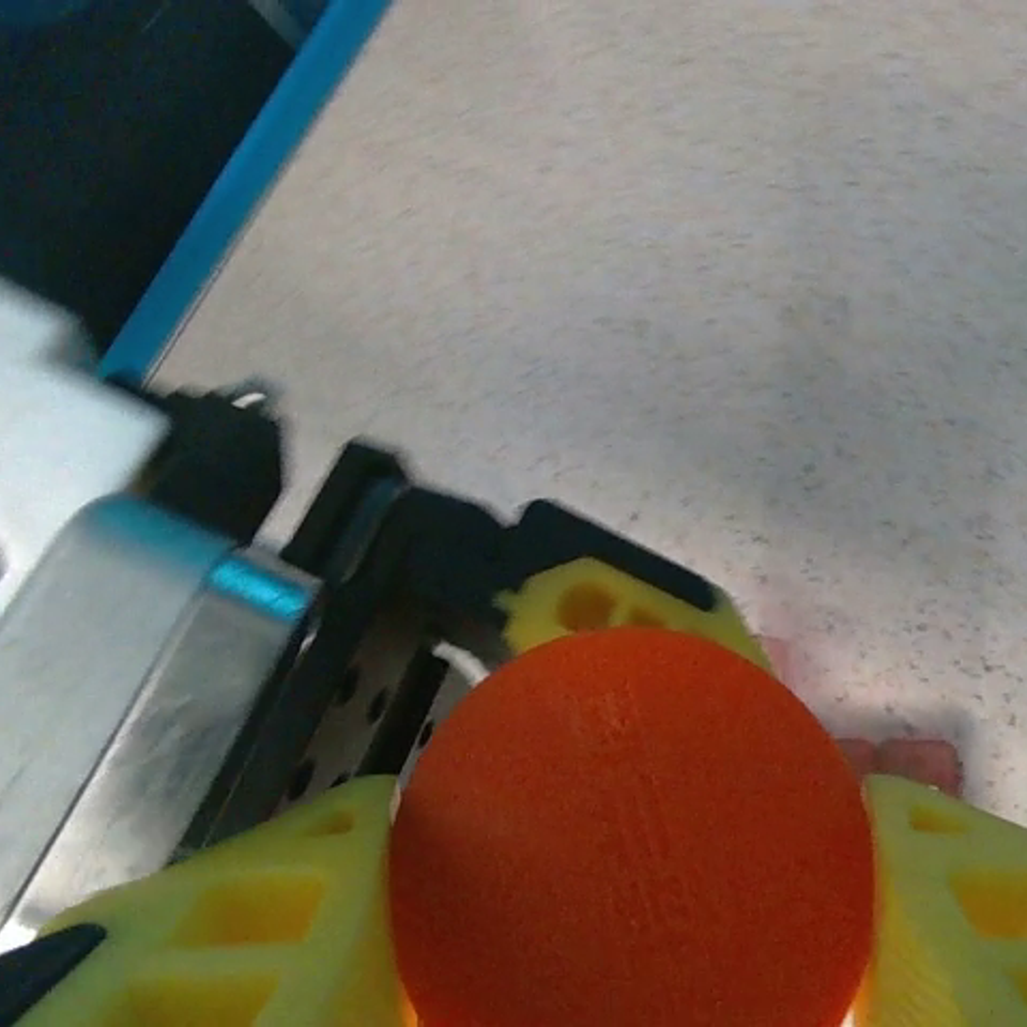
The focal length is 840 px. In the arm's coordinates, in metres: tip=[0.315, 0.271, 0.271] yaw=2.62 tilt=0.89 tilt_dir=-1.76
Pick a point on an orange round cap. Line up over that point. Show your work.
Orange round cap: pixel (632, 835)
Going straight down, the gripper lands at: (636, 833)
Offset right in the picture ≈ 0.007 m
Offset up in the picture ≈ 0.000 m
Picture right, in the arm's axes = (cos(yaw), sin(yaw)) = (cos(2.62), sin(2.62)) = (-0.867, 0.498)
Picture up, in the arm's axes = (-sin(yaw), cos(yaw)) = (-0.498, -0.867)
Move = offset right × picture right + offset up × picture up = 0.007 × (-0.867, 0.498) + 0.000 × (-0.498, -0.867) = (-0.006, 0.003) m
New position = tip + move = (0.315, 0.271) + (-0.006, 0.003) = (0.309, 0.274) m
Length of the move = √((-0.006)² + 0.003²) = 0.007 m
Already lined up (within 0.02 m)? 0.007 < 0.02, so yes
